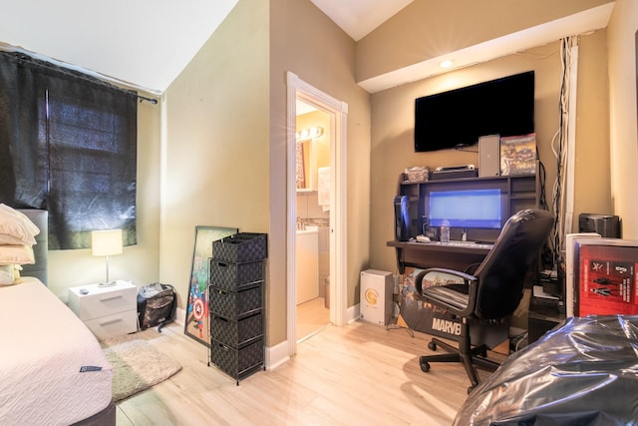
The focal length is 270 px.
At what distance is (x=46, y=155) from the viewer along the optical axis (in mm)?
2412

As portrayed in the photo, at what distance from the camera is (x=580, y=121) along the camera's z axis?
7.12ft

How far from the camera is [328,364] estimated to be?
2109 mm

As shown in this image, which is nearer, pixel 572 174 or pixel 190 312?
pixel 572 174

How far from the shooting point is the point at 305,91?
2369mm

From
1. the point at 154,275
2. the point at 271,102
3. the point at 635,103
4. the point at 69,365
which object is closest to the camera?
the point at 69,365

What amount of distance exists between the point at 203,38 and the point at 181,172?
130 centimetres

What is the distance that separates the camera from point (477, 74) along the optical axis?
2.62 m

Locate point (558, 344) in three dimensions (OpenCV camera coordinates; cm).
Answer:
(59, 32, 67)

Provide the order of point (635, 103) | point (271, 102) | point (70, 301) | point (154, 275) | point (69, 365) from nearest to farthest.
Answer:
point (69, 365) < point (635, 103) < point (271, 102) < point (70, 301) < point (154, 275)

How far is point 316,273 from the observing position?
3.75 m

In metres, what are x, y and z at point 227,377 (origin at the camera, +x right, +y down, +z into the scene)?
(-0.64, 1.16, 1.93)

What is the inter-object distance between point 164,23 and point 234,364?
2.77 metres

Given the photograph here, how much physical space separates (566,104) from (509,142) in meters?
0.48

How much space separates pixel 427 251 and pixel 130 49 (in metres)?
3.42

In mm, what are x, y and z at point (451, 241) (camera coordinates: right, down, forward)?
(1251, 274, 2590)

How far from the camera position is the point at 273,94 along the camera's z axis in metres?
2.08

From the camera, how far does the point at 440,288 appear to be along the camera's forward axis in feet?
6.70

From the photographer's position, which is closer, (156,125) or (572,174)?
(572,174)

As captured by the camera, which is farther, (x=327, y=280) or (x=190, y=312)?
(x=327, y=280)

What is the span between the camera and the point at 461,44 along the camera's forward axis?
2367mm

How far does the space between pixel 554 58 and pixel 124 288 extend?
4.28 m

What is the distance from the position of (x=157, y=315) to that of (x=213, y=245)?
140 centimetres
